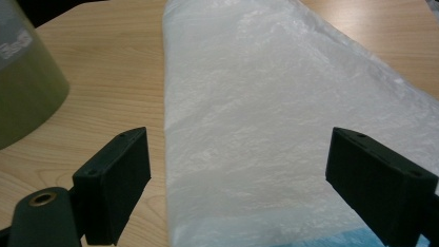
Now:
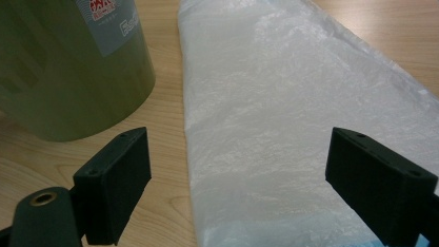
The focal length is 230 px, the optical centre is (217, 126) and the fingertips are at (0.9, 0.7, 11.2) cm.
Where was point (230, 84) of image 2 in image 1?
[210, 82]
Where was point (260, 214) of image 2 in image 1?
[232, 210]
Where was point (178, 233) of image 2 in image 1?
[152, 233]
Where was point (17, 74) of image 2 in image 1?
out of view
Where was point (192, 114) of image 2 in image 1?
[171, 114]
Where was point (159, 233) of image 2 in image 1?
[134, 233]
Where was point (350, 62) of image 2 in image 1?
[329, 55]
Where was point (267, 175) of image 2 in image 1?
[243, 171]
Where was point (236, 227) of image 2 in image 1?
[206, 224]
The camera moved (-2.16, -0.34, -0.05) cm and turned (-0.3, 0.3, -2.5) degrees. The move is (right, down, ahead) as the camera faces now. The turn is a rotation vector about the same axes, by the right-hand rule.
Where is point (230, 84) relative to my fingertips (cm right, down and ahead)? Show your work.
Same point in image 1: (210, 82)
Lens distortion: small
Corrected for the turn = (210, 82) rotated by (0.3, -0.3, 2.5) degrees = (211, 80)
Disparity in x = 211 − 230 = -19 px
Pixels from centre = 211 − 217 = -6 px
Depth = (focal length × move right − pixels from centre × move ahead) ÷ disparity = (230 × (-2.16) − (-6) × (-0.05)) ÷ (-19) = (-496.8 − 0.3) ÷ (-19) = -497.1 ÷ (-19) = 26.2 cm
Right of the camera = (x − centre x) × depth ÷ focal length = (230 − 217) × 26.2 ÷ 230 = 1.5 cm
Down from the camera = (y − centre y) × depth ÷ focal length = (84 − 126) × 26.2 ÷ 230 = -4.8 cm
Offset = (right, down, depth) − fingertips = (1.5, -4.8, 26.2) − (0.9, 0.7, 11.2) = (0.6, -5.5, 15.0) cm
Is that point where the fingertips would close? no
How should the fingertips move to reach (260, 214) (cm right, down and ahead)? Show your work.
Same point in image 1: (232, 210)
Lens distortion: small
Corrected for the turn = (232, 210) rotated by (0.3, -0.3, 2.5) degrees = (227, 209)
Disparity in x = 227 − 260 = -33 px
Pixels from centre = 227 − 217 = 10 px
Depth = (focal length × move right − pixels from centre × move ahead) ÷ disparity = (230 × (-2.16) − 10 × (-0.05)) ÷ (-33) = (-496.8 − (-0.5)) ÷ (-33) = -496.3 ÷ (-33) = 15.0 cm
Right of the camera = (x − centre x) × depth ÷ focal length = (260 − 217) × 15.0 ÷ 230 = 2.8 cm
Down from the camera = (y − centre y) × depth ÷ focal length = (214 − 126) × 15.0 ÷ 230 = 5.7 cm
Offset = (right, down, depth) − fingertips = (2.8, 5.7, 15.0) − (0.9, 0.7, 11.2) = (1.9, 5.0, 3.8) cm
Is that point where the fingertips would close? no
